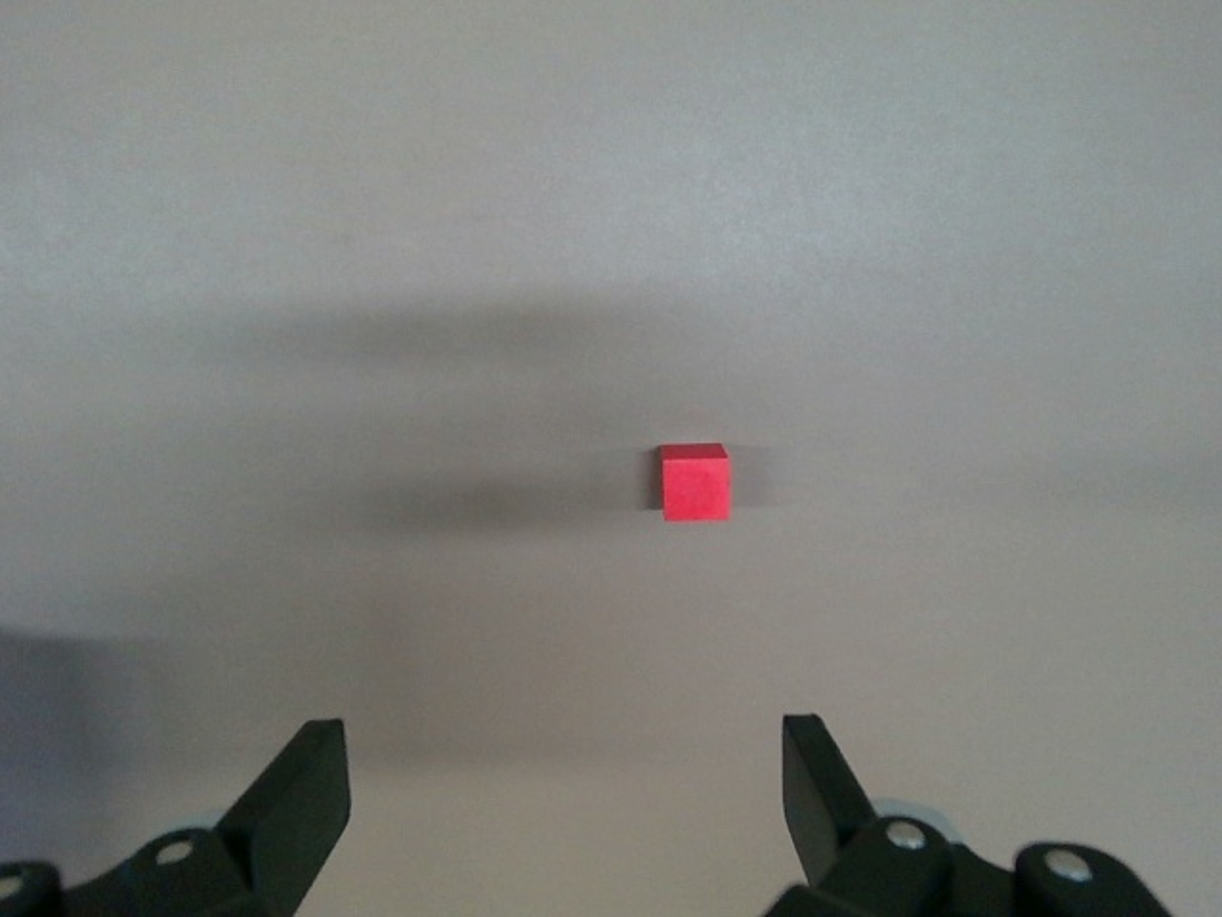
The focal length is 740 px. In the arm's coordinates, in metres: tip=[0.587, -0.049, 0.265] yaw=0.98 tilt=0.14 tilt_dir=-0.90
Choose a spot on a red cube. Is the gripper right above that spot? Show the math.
Red cube: at (694, 482)
Spot straight below the gripper: (611, 449)
Gap right in the image: about 0.045 m
Gap up in the image: about -0.011 m
Image right, in the arm's axes = (cos(yaw), sin(yaw)) = (cos(0.98), sin(0.98)) = (0.557, 0.830)
Image up, in the arm's axes = (-sin(yaw), cos(yaw)) = (-0.830, 0.557)
Move = gap right * image right + gap up * image up = 0.045 * (0.557, 0.830) + (-0.011) * (-0.830, 0.557) = (0.034, 0.031) m
New position = tip + move = (0.587, -0.049) + (0.034, 0.031) = (0.621, -0.018) m
Distance to move = sqrt(0.034^2 + 0.031^2) = 0.046 m
Lined up (within 0.02 m)? 0.046 >= 0.02, so no
